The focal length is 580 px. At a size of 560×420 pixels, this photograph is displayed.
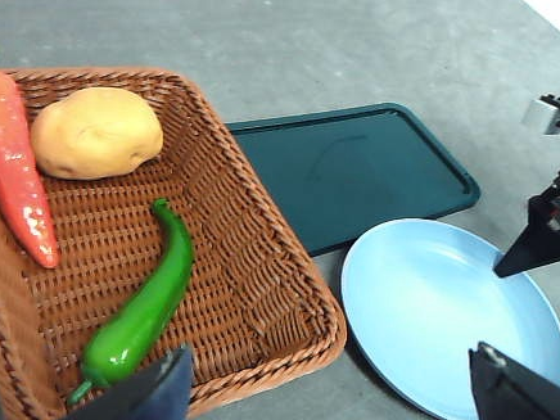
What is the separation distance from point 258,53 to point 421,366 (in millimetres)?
414

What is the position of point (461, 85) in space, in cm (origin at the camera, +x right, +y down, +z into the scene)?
(24.6, -16.9, 78.4)

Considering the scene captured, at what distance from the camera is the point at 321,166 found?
57.6 centimetres

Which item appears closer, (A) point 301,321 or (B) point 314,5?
(A) point 301,321

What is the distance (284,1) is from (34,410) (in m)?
0.646

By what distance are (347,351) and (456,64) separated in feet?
1.764

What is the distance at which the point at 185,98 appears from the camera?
1.639 feet

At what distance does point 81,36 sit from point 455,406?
494 mm

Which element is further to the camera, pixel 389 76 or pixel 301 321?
pixel 389 76

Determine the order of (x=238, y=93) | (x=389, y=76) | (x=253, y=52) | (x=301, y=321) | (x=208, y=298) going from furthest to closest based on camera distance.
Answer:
(x=389, y=76), (x=253, y=52), (x=238, y=93), (x=208, y=298), (x=301, y=321)

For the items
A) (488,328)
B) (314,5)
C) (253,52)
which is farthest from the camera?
(314,5)

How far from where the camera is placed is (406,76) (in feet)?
2.481

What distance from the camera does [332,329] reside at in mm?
366

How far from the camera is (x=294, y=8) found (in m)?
0.793

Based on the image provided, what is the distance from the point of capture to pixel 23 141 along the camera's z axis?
413 mm

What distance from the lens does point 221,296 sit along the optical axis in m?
0.426

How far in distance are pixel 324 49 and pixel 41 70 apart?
14.75 inches

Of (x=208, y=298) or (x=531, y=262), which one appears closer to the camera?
(x=208, y=298)

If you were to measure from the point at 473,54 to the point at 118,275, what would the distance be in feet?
2.159

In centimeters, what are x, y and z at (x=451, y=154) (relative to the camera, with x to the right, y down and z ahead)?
(19.4, -6.3, 65.1)

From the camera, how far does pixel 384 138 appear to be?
25.21 inches

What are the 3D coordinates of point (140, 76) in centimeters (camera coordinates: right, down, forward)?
(-11.2, -10.8, 49.4)

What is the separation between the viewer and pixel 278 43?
2.359ft
